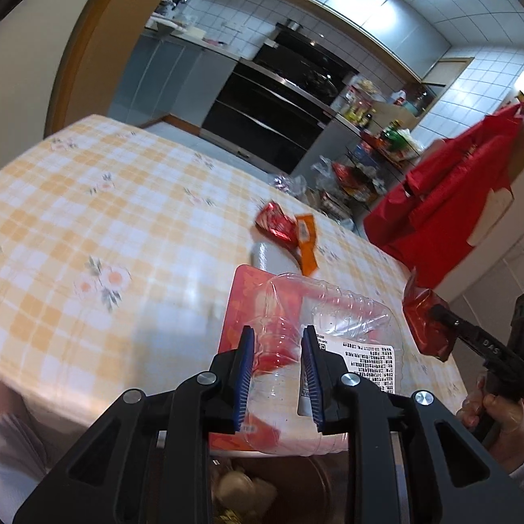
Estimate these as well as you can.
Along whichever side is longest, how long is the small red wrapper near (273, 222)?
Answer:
93 mm
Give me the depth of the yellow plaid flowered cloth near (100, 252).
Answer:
246 mm
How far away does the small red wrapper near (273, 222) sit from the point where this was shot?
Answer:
450 mm
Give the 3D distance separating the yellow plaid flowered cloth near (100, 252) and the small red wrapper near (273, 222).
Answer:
298 mm
